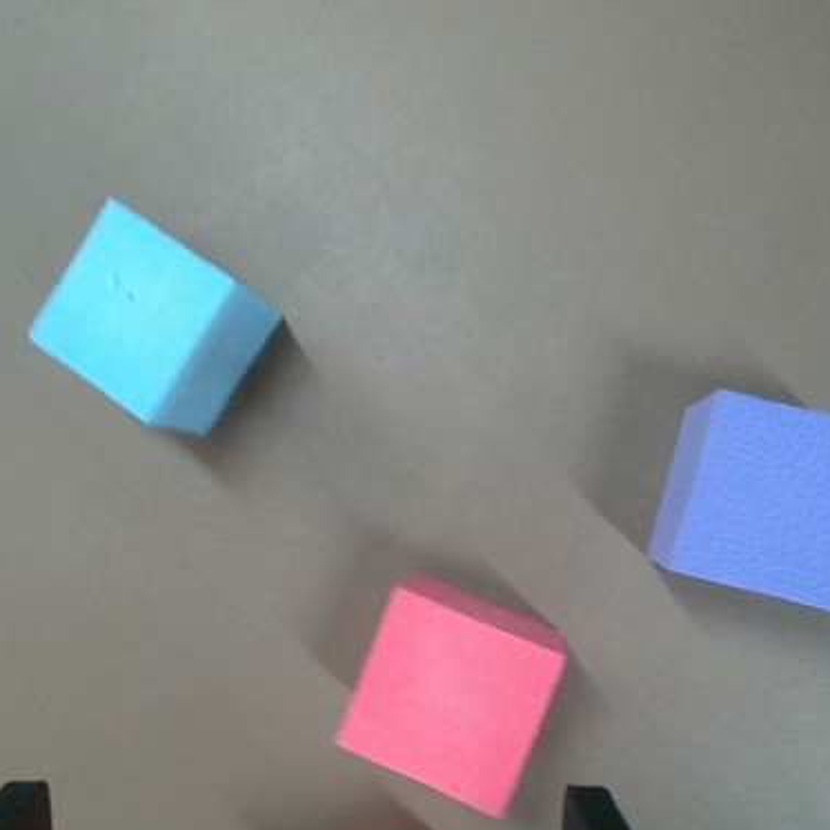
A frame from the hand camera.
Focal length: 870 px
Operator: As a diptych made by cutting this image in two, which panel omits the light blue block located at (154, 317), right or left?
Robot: right
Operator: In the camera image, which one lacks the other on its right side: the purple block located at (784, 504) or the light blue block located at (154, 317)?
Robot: the purple block
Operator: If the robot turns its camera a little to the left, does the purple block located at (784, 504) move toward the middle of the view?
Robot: no
